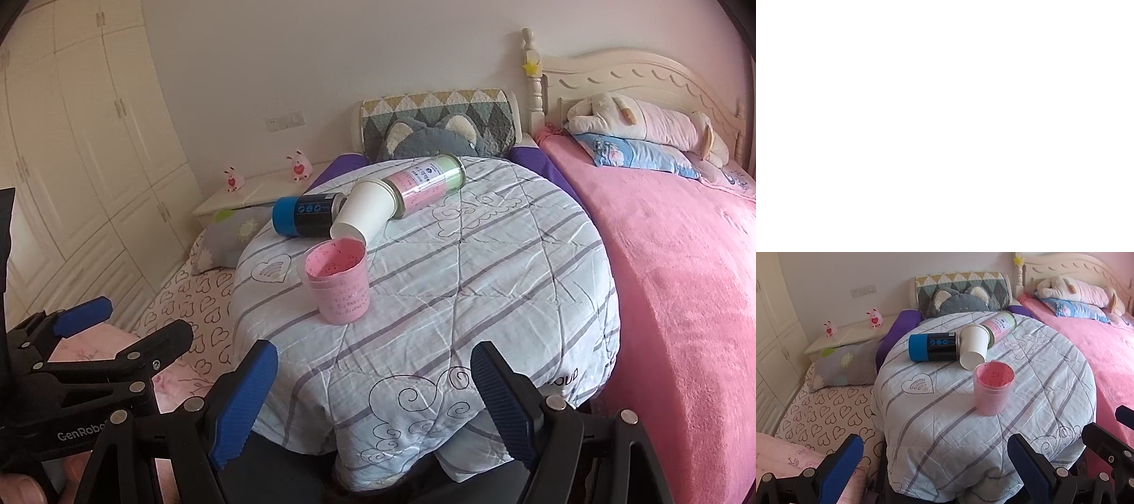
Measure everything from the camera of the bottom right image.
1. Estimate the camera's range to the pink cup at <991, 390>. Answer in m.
Around 0.238 m.
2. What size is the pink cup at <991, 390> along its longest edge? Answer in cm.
My estimate is 9.1 cm.
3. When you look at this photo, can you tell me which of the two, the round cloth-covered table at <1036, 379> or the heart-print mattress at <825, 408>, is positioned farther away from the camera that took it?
The more distant is the heart-print mattress.
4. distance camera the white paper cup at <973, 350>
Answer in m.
That's 0.336 m.
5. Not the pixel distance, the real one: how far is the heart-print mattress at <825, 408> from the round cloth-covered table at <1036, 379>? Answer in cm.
roughly 115.3 cm
